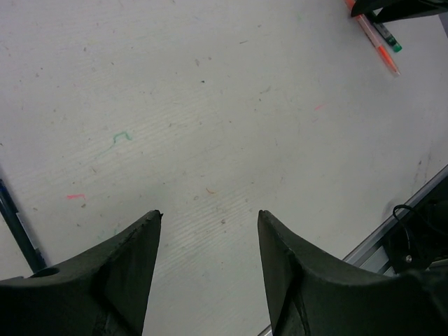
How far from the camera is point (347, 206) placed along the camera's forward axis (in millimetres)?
331

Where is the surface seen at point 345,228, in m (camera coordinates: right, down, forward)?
(0.140, 0.070, 0.326)

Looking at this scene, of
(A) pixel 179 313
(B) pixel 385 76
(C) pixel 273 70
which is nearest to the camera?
(A) pixel 179 313

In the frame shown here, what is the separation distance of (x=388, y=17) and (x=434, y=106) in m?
0.168

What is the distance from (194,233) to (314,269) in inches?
7.44

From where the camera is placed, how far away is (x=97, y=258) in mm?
85

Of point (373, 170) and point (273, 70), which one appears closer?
point (273, 70)

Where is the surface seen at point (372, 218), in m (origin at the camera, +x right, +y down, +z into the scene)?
(0.185, 0.061, 0.346)

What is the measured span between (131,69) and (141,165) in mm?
89

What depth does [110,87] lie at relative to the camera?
23.8cm

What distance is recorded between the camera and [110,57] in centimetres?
24.1

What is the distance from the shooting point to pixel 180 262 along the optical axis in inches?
9.62

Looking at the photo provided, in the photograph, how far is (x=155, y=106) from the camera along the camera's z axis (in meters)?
0.252

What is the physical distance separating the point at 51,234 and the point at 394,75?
465 millimetres

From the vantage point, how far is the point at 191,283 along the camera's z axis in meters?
0.246

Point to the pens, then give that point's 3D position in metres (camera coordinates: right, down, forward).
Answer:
(381, 48), at (0.219, -0.174, 0.387)

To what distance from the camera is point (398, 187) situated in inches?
14.66

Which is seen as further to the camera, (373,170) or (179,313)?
(373,170)
